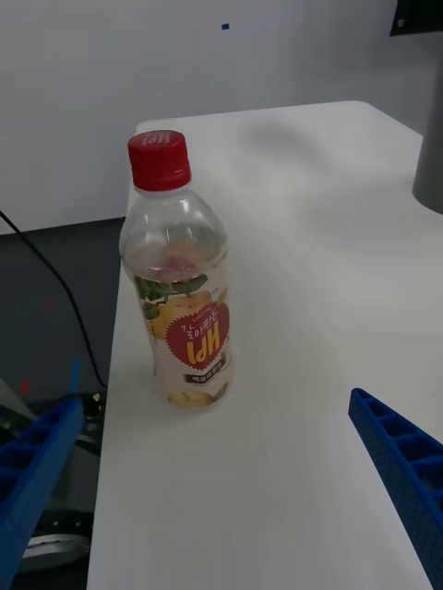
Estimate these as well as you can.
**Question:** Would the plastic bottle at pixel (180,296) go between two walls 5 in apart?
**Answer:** yep

